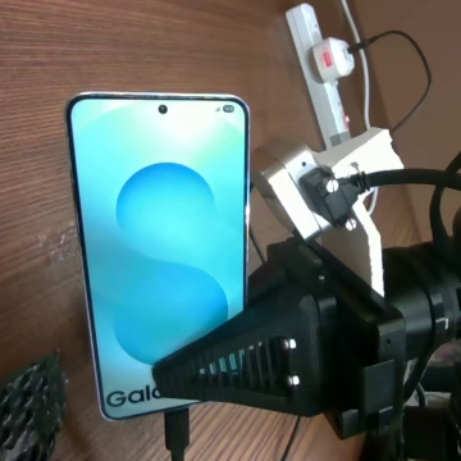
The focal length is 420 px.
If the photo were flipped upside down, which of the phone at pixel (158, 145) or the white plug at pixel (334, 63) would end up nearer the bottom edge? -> the white plug
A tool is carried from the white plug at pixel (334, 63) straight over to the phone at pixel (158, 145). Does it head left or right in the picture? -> left
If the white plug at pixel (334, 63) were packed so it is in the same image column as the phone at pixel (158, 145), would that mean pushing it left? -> yes
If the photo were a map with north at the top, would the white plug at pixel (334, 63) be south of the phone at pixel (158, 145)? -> no
